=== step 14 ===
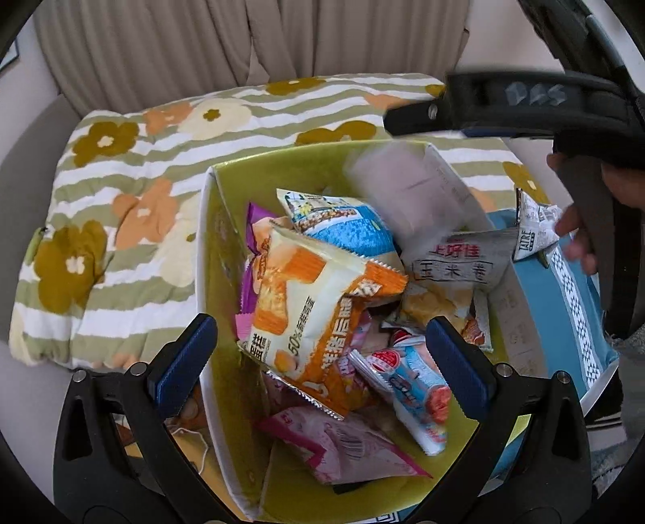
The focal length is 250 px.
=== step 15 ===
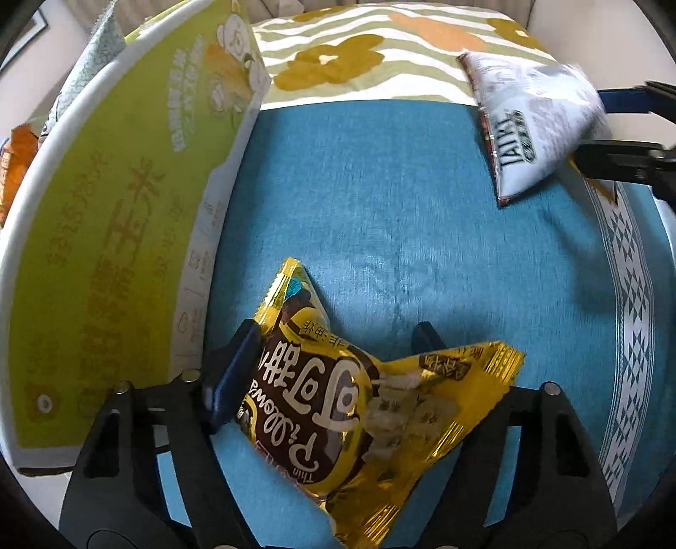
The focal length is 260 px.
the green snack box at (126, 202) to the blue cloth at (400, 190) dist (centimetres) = 14.0
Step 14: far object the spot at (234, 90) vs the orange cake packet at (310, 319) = spot at (234, 90)
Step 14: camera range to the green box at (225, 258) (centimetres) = 22.5
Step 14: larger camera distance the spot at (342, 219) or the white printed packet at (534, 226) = white printed packet at (534, 226)
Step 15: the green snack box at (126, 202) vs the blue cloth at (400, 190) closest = green snack box
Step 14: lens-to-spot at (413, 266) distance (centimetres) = 20.6
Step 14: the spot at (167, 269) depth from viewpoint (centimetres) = 50.5
